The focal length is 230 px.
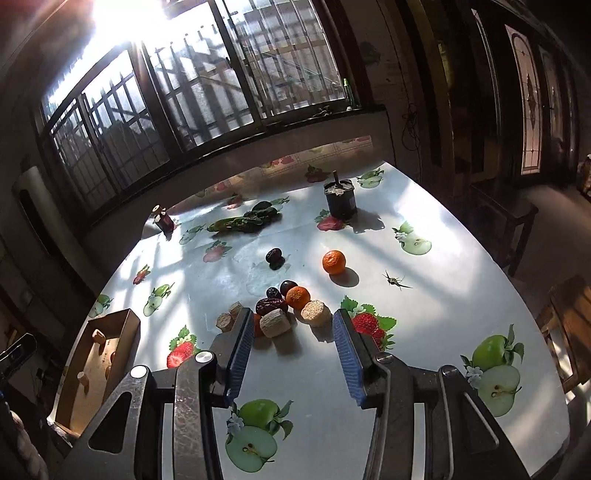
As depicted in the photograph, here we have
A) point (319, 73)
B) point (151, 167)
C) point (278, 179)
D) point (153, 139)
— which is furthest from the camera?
point (151, 167)

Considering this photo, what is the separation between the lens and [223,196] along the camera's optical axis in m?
0.718

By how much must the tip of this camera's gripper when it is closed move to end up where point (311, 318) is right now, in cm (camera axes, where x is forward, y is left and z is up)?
(13.0, -2.1, -3.8)

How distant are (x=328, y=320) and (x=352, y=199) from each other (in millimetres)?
257

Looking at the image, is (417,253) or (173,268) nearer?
(417,253)

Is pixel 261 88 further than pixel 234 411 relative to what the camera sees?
Yes

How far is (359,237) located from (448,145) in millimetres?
1081

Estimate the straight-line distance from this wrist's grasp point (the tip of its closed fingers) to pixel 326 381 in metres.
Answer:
0.133

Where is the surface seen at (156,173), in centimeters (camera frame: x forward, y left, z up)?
(135.4, 97.8, 59.1)

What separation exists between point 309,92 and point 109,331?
1.473m

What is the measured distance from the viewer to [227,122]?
1.224 m

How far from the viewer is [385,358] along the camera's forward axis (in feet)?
0.240

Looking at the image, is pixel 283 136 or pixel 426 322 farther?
pixel 283 136

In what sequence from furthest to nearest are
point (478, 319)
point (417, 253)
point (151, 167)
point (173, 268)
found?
point (151, 167) → point (173, 268) → point (417, 253) → point (478, 319)

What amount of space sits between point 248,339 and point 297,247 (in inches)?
12.44

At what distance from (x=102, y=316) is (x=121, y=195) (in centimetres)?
151.7

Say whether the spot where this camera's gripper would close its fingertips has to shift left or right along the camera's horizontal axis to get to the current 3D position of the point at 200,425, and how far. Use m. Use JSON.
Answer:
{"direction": "left", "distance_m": 0.026}

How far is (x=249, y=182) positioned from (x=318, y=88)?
3.043ft

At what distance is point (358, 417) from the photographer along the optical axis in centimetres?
17.1

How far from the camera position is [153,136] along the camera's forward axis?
1221mm

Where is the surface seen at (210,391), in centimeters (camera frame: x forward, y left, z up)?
(6.3, 2.8, -4.6)

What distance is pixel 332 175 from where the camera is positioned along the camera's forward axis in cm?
62.1

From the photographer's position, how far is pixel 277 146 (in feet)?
3.932

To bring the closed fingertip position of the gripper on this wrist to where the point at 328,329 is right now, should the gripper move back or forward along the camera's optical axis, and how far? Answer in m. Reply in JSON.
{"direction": "forward", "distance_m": 0.135}

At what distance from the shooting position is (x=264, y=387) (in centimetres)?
22.6

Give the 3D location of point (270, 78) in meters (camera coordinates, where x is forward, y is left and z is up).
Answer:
(1.046, 0.128, 1.056)

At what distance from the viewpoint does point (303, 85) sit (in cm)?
108.6
